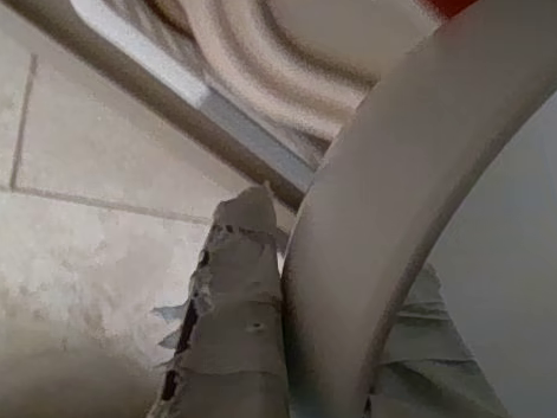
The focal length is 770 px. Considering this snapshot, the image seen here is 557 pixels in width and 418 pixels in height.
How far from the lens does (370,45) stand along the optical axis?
26.7 centimetres

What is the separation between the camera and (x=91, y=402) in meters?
0.73

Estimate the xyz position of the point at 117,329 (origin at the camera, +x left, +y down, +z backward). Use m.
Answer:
(0.152, 0.114, -0.712)

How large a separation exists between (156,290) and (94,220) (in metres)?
0.09

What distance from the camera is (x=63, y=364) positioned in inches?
27.85

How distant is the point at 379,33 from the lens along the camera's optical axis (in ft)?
0.87

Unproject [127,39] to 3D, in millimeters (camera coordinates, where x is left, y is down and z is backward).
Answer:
(70, -78, -359)

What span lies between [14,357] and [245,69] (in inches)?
20.40

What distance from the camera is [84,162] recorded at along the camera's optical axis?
2.144 ft

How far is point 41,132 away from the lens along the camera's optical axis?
634 mm

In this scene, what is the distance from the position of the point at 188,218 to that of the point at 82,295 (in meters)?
0.12

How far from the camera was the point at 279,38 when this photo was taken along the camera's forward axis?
0.26 metres

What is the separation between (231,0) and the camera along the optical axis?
256 millimetres

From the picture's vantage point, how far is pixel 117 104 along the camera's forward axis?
0.55m

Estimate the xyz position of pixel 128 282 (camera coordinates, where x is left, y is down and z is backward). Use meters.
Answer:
(0.139, 0.068, -0.701)
